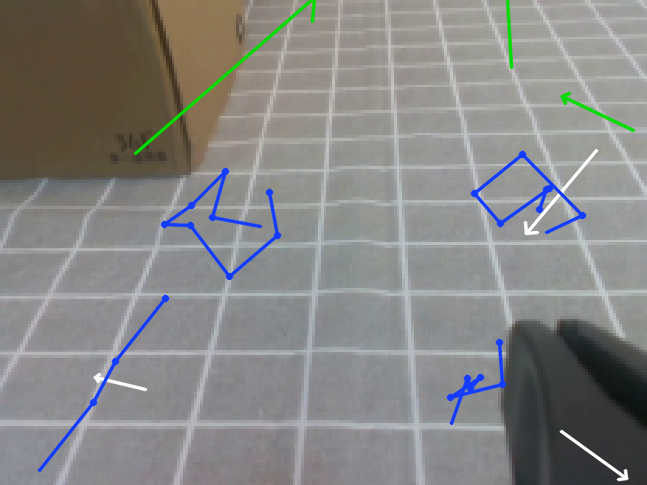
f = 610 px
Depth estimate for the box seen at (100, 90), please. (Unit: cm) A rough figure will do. Roughly 37 cm
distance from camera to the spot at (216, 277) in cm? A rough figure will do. Roughly 33 cm
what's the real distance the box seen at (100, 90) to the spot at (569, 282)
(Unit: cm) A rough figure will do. Roughly 29 cm
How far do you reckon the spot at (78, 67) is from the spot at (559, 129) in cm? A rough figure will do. Roughly 31 cm
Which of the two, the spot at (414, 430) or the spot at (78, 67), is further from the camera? The spot at (78, 67)
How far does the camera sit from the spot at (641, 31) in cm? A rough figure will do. Roughly 53 cm
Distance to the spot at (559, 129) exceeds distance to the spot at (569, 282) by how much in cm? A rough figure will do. Roughly 11 cm
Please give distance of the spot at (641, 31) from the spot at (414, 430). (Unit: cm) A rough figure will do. Roughly 46 cm
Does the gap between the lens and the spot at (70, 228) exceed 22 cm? Yes
